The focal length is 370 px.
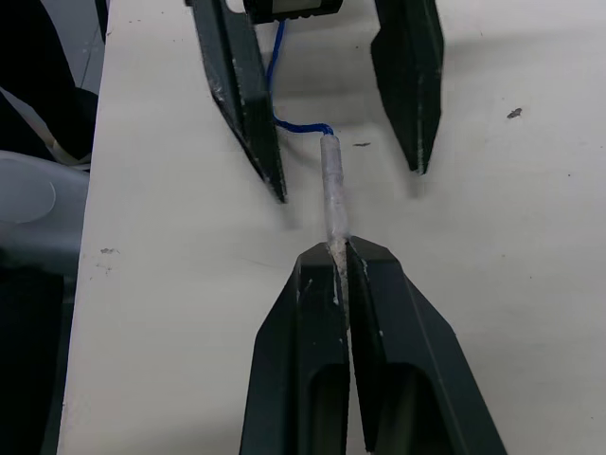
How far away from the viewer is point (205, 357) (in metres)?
0.106

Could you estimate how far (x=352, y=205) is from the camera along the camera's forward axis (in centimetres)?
12.6

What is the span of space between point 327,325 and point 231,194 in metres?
0.076

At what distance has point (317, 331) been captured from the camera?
0.065 metres

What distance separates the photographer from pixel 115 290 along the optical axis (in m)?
0.116

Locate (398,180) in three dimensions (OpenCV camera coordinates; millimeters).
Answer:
(34, -15, 130)

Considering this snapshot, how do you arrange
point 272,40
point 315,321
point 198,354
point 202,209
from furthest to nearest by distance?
point 272,40 > point 202,209 > point 198,354 > point 315,321

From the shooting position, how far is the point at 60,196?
0.990 ft

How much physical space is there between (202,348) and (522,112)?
0.475ft

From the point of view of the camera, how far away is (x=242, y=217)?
12.6cm

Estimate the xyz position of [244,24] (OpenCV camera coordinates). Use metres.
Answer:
(-0.016, -0.055, 0.101)

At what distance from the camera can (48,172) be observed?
12.03 inches

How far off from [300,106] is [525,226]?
0.092 m

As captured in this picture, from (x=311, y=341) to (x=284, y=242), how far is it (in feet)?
0.196

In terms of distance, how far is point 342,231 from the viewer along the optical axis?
0.108m

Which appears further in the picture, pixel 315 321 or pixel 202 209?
pixel 202 209

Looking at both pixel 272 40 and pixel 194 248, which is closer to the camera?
pixel 194 248
